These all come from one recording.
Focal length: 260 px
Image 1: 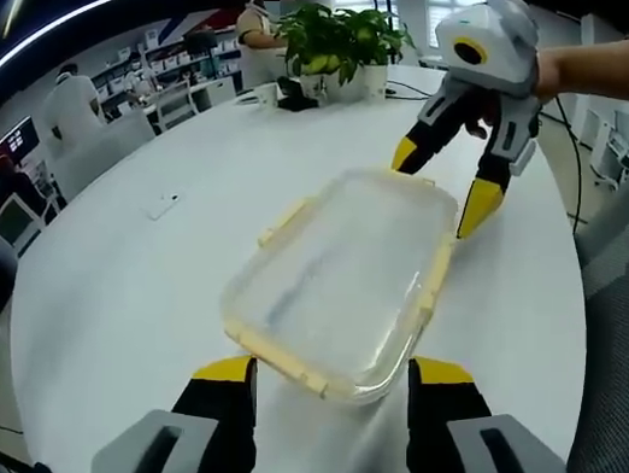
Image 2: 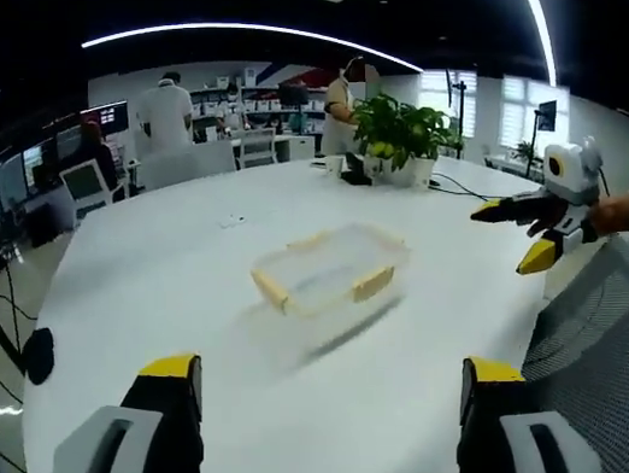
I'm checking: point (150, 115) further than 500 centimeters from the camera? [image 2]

no

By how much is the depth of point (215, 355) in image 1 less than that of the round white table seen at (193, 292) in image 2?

15.1 centimeters

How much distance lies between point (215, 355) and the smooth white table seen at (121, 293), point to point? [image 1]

17.2 centimeters

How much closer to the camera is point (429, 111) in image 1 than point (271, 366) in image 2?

3.3 centimeters

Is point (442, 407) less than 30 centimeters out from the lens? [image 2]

yes

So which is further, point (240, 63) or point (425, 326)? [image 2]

point (240, 63)

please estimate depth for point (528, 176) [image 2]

198.5 centimeters

